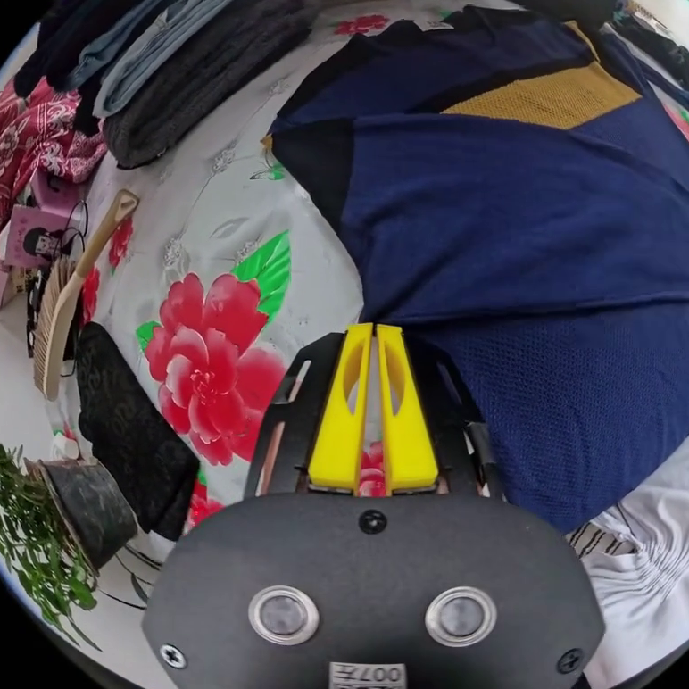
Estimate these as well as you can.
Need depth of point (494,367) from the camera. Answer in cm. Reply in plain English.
The estimated depth of point (494,367) from the camera is 14.8 cm.
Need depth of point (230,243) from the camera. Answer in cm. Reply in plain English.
The estimated depth of point (230,243) from the camera is 19.7 cm.
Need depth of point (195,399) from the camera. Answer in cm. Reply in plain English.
The estimated depth of point (195,399) from the camera is 22.1 cm.
